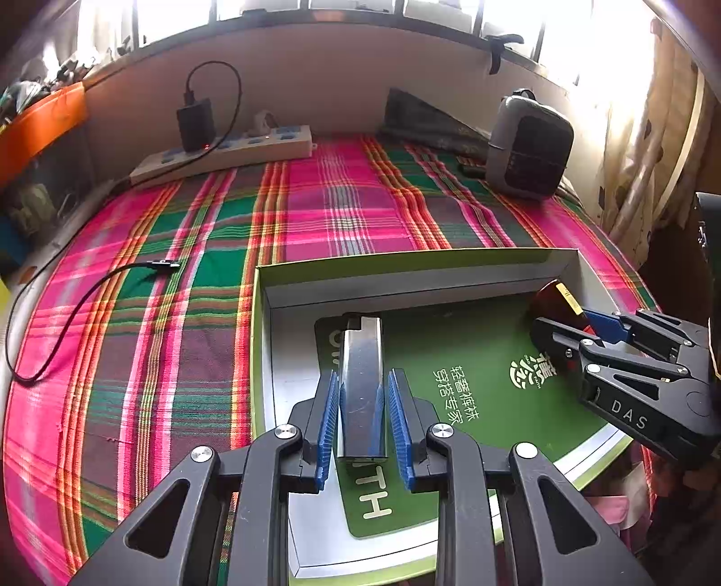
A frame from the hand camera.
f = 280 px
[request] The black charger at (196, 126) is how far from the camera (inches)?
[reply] 9.9 inches
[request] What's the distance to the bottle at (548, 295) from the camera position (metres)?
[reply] 0.150 metres
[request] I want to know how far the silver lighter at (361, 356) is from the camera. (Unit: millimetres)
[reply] 133 millimetres
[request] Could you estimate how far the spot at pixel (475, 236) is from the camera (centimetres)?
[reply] 23.0 centimetres
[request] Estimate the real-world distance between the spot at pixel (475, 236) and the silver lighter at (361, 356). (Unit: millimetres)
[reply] 166 millimetres
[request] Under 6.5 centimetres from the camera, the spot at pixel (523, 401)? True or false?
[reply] False
